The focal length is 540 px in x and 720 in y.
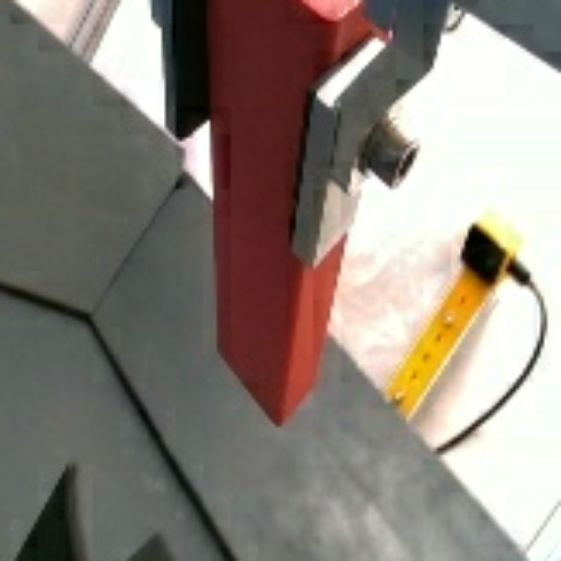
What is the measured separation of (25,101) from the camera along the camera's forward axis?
492 millimetres

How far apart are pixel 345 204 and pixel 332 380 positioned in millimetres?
432

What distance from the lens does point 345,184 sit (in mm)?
120

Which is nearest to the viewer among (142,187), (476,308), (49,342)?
(49,342)

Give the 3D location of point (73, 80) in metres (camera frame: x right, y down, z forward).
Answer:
(-0.219, -0.159, 0.549)

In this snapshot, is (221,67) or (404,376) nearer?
(221,67)

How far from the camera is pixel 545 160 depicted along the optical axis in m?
0.626

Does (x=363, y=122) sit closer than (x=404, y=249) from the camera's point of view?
Yes

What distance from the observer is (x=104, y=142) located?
1.919ft

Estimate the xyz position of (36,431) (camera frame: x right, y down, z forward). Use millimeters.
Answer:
(-175, 82, 369)

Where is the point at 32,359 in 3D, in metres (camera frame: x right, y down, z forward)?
(-0.206, 0.050, 0.429)

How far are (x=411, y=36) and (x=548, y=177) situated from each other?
23.40 inches

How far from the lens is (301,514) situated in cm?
46.4

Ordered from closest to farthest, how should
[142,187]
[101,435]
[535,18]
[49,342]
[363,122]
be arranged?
[535,18], [363,122], [101,435], [49,342], [142,187]

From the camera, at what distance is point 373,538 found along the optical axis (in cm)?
46.2

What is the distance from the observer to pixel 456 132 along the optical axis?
2.175 ft

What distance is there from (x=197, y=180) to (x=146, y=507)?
17.40 inches

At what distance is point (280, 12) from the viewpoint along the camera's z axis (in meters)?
0.114

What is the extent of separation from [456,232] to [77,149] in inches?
16.87

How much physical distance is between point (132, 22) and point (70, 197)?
1.708ft

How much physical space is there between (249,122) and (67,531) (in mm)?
166

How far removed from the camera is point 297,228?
13.1 centimetres

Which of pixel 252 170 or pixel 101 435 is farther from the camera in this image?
pixel 101 435
